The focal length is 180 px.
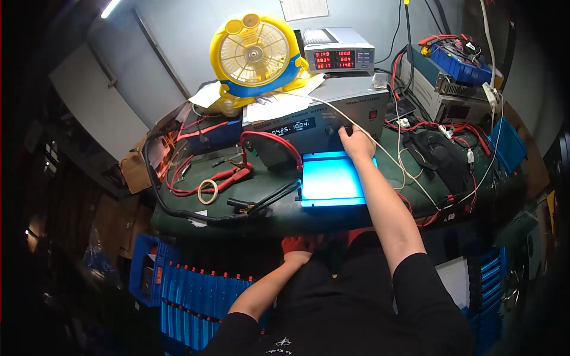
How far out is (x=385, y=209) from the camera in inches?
13.61

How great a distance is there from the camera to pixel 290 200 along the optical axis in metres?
0.548

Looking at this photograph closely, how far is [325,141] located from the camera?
54.7cm

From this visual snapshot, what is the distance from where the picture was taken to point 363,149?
0.453 metres

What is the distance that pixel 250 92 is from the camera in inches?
19.06

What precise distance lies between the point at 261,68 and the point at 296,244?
63.2 cm

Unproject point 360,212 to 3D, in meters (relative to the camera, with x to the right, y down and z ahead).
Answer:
(0.211, 0.105, 0.540)

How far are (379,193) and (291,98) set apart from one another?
338 mm

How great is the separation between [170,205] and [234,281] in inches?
17.61

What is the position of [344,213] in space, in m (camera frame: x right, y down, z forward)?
(0.155, 0.103, 0.529)

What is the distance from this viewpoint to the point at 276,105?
46.8 cm

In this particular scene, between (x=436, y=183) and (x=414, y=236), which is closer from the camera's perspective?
(x=414, y=236)

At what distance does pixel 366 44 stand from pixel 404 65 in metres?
0.495

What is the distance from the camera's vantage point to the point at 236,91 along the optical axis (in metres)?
0.471

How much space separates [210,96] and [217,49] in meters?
0.261

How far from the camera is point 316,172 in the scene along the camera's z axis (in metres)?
0.527

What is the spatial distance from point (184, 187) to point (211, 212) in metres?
0.221

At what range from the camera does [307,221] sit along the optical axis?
561mm

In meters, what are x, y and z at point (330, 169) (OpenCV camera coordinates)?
(0.110, -0.029, 0.528)
